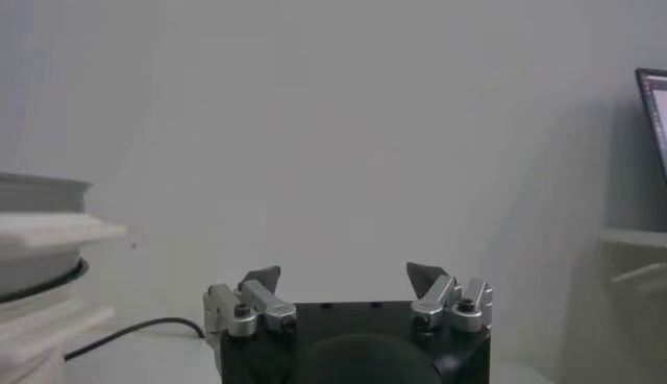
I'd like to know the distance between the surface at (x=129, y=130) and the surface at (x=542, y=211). roughly 64.4 cm
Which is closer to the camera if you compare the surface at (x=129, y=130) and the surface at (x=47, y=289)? the surface at (x=47, y=289)
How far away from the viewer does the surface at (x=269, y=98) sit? roughly 51.7 cm
